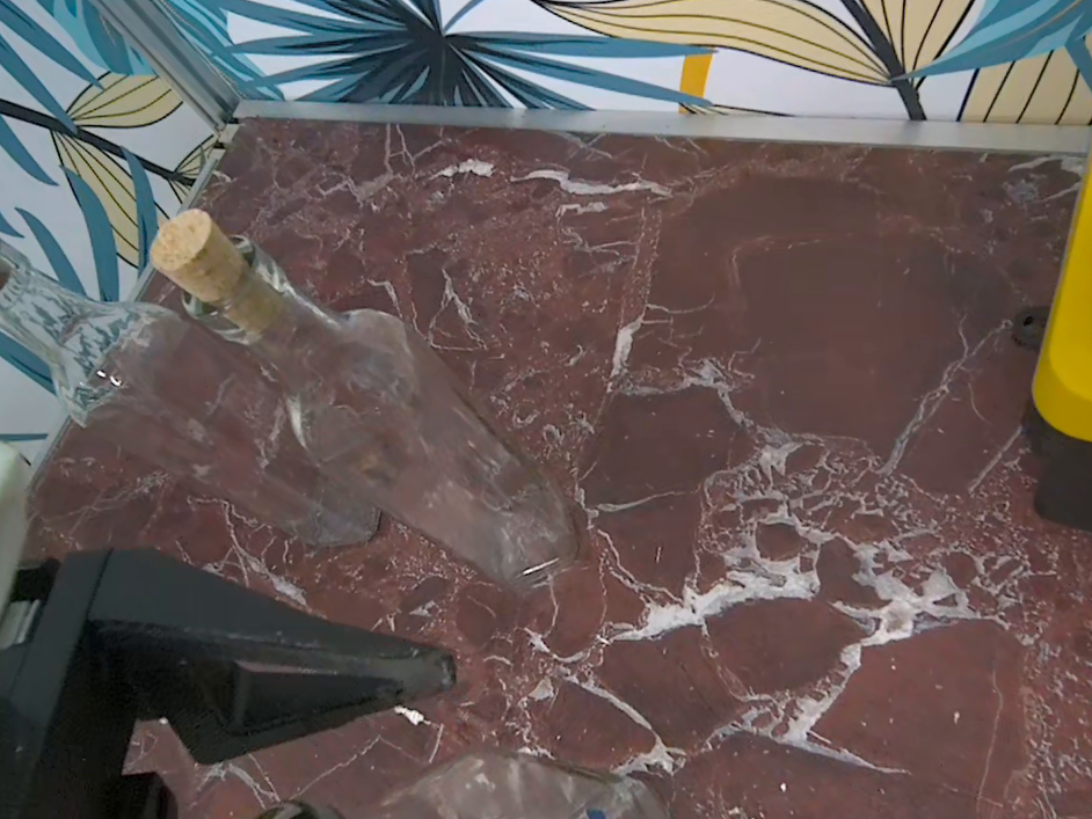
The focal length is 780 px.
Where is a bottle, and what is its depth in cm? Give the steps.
Pixel: (152, 384)
Edge pixels: (107, 438), (177, 315)
Apparent size = sqrt((177 - 107)**2 + (438 - 315)**2) = 142 px
Actual size ~ 6.4 cm
Depth = focal length * actual size / apparent size = 780 * 6.4 / 142 = 35.2 cm
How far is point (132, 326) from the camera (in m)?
0.358
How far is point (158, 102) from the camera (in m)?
0.771
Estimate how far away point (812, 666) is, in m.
0.391
